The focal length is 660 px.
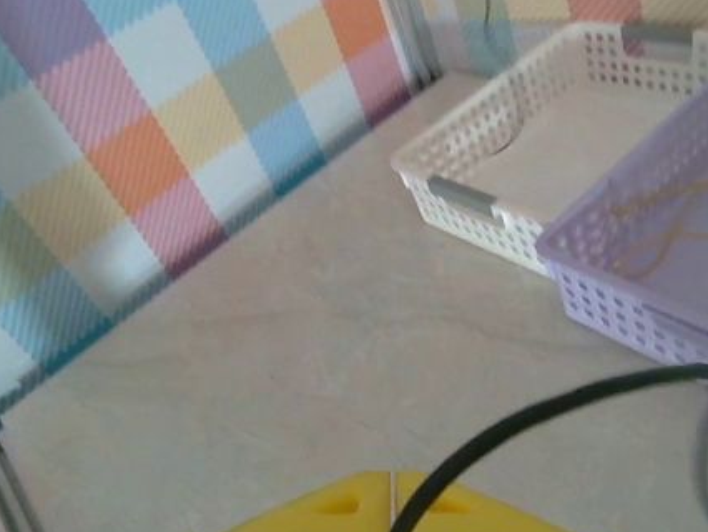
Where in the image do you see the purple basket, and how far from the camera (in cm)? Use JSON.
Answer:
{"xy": [640, 311], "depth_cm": 42.0}

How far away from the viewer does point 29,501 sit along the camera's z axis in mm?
581

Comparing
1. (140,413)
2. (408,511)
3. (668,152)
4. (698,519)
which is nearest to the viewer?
(408,511)

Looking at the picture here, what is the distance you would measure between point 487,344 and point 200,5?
0.495m

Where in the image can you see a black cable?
(557,399)

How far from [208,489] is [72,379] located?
0.834 feet

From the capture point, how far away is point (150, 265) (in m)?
0.792

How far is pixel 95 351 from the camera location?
714mm

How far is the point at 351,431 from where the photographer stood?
0.510 m

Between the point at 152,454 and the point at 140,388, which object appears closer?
the point at 152,454

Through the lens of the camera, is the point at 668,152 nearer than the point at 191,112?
Yes

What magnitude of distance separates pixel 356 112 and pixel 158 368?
17.94 inches

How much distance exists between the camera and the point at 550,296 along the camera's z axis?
53.7cm

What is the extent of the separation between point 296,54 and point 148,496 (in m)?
0.548

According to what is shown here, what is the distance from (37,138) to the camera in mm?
670

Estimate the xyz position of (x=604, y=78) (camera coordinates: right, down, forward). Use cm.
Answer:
(28.1, -21.0, 71.8)

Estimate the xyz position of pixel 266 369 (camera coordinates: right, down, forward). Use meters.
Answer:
(-0.078, 0.094, 0.597)

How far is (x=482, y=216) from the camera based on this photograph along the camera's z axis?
564 millimetres

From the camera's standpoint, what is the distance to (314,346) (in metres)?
0.596
